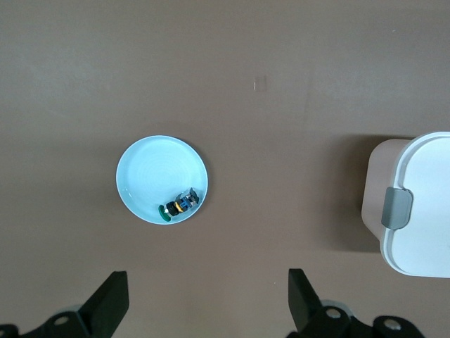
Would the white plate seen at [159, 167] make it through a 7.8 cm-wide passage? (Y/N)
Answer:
N
